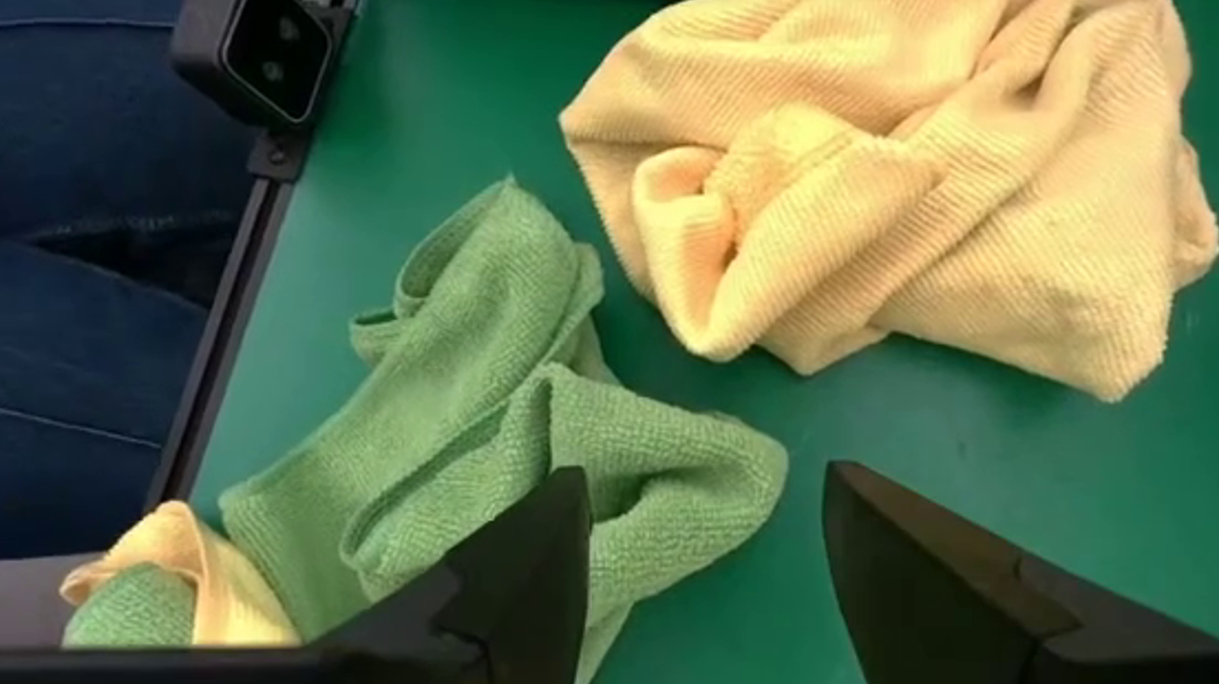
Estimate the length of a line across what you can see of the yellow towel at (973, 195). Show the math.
Real size ~ 18.9 cm
Edges: (595, 195), (1202, 195)
Size in the image = 1202 - 595 = 607 px
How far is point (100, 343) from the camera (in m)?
0.445
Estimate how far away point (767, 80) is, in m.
0.205
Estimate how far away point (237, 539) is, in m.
0.228
